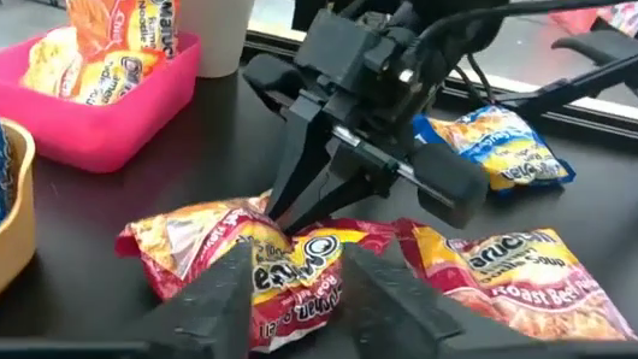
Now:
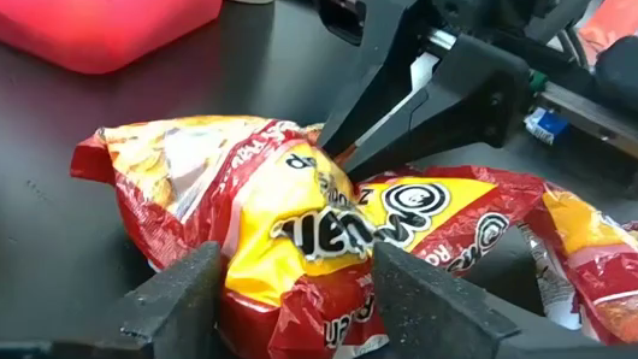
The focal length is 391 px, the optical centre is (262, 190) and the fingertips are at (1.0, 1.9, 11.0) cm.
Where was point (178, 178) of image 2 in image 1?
[177, 253]
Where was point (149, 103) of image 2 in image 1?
[148, 186]
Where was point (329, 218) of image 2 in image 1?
[259, 271]
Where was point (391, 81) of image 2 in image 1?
[310, 162]
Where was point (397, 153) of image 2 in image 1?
[317, 213]
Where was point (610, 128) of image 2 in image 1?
[437, 194]
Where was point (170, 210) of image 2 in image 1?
[174, 272]
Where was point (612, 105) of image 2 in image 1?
[430, 185]
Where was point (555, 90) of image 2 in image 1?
[404, 168]
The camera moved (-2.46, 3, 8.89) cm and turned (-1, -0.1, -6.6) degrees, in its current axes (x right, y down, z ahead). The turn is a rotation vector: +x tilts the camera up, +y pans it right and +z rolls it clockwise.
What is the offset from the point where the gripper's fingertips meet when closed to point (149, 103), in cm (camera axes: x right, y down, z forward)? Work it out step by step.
Same point in image 1: (148, 186)
Lens distortion: small
Without the rotation = (148, 186) rotated by (1, 0.1, 6.6) degrees = (150, 166)
Parallax in y = 166 - 103 = 63 px
Pixels from centre = 166 - 190 = -24 px
Depth = (focal length * move down - pixels from centre * move ahead) / parallax = (391 * 3 - (-24) * 8.89) / 63 = (1173 - (-213.36)) / 63 = 1386.36 / 63 = 22.0 cm
Right of the camera = (x - centre x) * depth / focal length = (149 - 262) * 22.0 / 391 = -6.4 cm
Down from the camera = (y - centre y) * depth / focal length = (103 - 190) * 22.0 / 391 = -4.9 cm
Offset = (right, down, depth) - fingertips = (-6.4, -4.9, 22.0) - (1.0, 1.9, 11.0) = (-7.4, -6.8, 11.0) cm
Would closing now pinch that exact spot? no
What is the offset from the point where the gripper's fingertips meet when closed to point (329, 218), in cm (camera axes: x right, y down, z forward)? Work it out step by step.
Same point in image 1: (259, 271)
Lens distortion: small
Without the rotation = (259, 271) rotated by (1, 0.1, 6.6) degrees = (251, 263)
Parallax in x = 251 - 329 = -78 px
Pixels from centre = 251 - 262 = -11 px
Depth = (focal length * move right - pixels from centre * move ahead) / parallax = (391 * (-2.46) - (-11) * 8.89) / (-78) = (-961.86 - (-97.79)) / (-78) = -864.07 / (-78) = 11.1 cm
Right of the camera = (x - centre x) * depth / focal length = (329 - 262) * 11.1 / 391 = 1.9 cm
Down from the camera = (y - centre y) * depth / focal length = (218 - 190) * 11.1 / 391 = 0.8 cm
Offset = (right, down, depth) - fingertips = (1.9, 0.8, 11.1) - (1.0, 1.9, 11.0) = (0.9, -1.1, 0.1) cm
Would closing now pinch that exact spot? maybe
